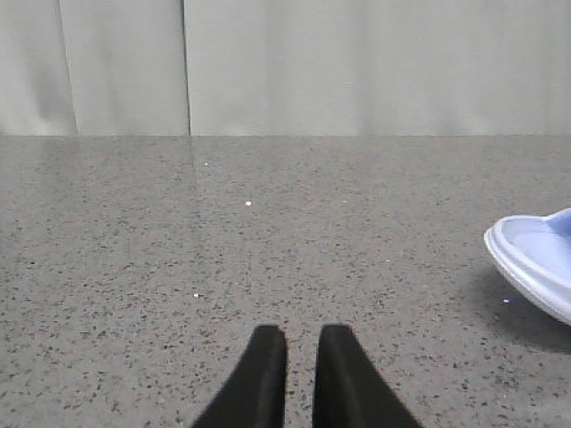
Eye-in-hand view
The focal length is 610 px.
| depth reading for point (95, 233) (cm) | 42 |
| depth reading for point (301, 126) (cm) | 64 |
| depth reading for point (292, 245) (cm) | 39 |
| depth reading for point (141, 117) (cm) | 65 |
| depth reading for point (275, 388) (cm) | 9 |
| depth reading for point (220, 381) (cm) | 27 |
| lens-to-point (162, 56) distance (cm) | 62 |
